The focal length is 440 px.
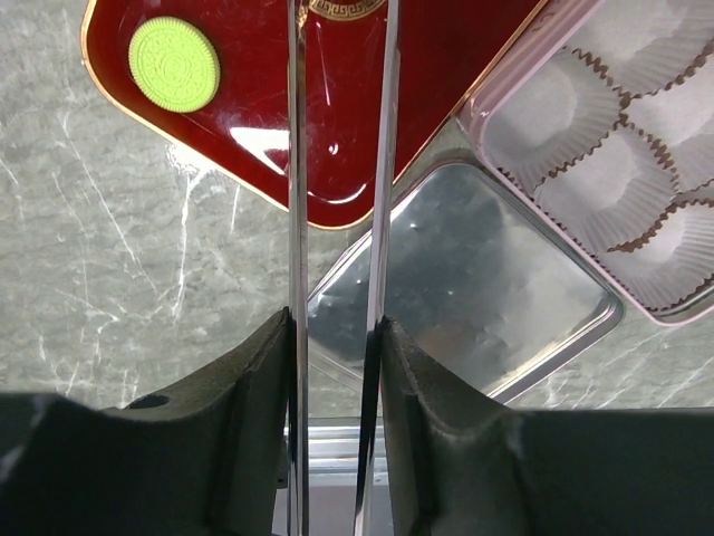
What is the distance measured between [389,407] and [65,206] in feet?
0.868

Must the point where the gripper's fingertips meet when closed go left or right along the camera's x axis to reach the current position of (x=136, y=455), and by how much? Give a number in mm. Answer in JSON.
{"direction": "left", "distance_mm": 18}

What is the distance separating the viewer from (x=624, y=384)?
360mm

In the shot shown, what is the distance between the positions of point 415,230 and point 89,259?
221 mm

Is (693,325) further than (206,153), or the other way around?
(693,325)

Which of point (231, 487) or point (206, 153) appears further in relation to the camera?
point (206, 153)

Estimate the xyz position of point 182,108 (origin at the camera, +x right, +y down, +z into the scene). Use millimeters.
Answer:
(-92, -86, 230)

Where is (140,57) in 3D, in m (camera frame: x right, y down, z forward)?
(-0.108, -0.107, 0.216)

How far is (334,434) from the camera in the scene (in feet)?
1.298

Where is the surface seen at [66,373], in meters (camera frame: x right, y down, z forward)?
(-0.238, 0.085, 0.356)

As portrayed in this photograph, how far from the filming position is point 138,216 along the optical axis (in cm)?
27.7

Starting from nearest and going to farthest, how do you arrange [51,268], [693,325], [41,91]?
[41,91], [51,268], [693,325]

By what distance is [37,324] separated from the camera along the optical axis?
0.327 m

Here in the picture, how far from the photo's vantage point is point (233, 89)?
23.3 centimetres

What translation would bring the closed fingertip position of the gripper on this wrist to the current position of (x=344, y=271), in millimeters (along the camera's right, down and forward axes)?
(-2, -17, 149)

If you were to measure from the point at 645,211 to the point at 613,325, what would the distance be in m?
0.114

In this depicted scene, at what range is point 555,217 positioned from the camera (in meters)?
0.236

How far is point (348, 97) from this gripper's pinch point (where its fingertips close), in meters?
0.140

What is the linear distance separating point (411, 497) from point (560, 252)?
0.260 meters

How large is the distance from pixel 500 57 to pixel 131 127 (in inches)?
7.95

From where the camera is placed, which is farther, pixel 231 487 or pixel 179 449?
pixel 231 487

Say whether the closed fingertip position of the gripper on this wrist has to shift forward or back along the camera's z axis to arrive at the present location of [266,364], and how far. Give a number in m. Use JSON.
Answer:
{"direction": "back", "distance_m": 0.051}

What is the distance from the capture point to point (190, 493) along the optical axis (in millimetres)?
60

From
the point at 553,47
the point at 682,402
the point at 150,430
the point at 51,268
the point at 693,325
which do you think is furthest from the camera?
the point at 682,402

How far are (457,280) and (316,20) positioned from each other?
181 millimetres

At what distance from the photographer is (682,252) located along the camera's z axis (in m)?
0.268

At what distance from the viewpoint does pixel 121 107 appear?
0.220m
